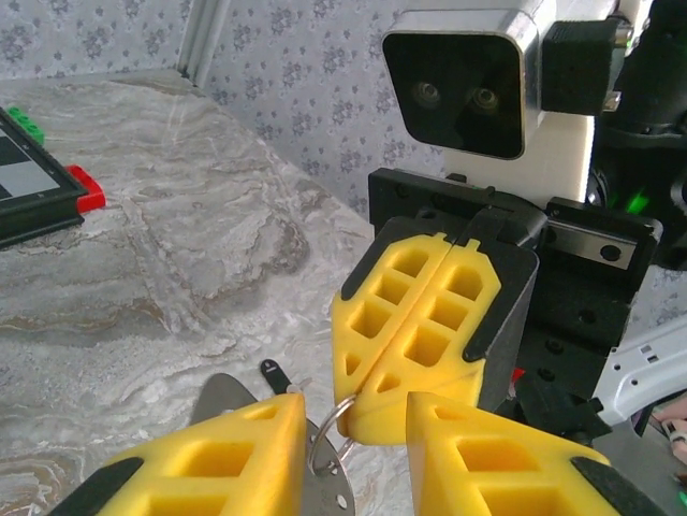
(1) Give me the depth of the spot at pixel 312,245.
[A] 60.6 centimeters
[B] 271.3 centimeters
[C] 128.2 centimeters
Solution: A
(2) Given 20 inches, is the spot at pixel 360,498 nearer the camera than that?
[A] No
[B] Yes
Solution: B
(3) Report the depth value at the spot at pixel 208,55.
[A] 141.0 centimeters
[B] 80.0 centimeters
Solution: B
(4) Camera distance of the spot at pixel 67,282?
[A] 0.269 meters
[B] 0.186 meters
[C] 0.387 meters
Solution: C
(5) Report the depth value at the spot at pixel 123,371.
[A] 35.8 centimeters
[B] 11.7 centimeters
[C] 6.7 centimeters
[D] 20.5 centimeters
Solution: A
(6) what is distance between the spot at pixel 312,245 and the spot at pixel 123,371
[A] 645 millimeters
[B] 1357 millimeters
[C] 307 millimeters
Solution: C
